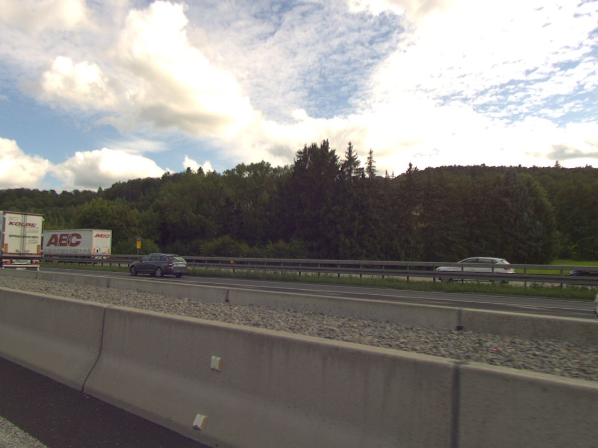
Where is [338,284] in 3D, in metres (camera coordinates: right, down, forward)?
(2.09, 3.16, 24.73)

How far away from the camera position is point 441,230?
248 feet

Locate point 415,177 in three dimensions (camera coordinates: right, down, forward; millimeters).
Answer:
(18650, -7332, 75380)

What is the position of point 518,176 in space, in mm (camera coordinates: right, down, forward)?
(36373, -7664, 79310)

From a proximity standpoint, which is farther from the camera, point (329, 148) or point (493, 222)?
point (493, 222)

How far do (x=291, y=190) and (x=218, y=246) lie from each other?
15915mm

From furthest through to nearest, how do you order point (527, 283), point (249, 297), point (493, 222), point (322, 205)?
point (493, 222) → point (322, 205) → point (527, 283) → point (249, 297)

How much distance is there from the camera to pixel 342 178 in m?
70.1

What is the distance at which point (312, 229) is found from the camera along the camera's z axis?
73355 millimetres

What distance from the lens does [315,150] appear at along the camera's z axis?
77.0m

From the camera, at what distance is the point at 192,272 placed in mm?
26203

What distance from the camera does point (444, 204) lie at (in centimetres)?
7297

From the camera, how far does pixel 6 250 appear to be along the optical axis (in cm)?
2734

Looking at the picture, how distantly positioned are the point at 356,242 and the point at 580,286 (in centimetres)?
4822

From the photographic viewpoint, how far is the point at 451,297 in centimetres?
1805

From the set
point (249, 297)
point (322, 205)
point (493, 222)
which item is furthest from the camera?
point (493, 222)

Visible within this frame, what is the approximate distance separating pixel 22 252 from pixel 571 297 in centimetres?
2907

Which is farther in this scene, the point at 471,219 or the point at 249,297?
the point at 471,219

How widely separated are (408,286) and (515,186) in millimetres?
62642

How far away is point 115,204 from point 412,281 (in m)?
62.1

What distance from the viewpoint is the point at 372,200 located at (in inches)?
2839

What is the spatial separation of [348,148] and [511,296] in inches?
2110
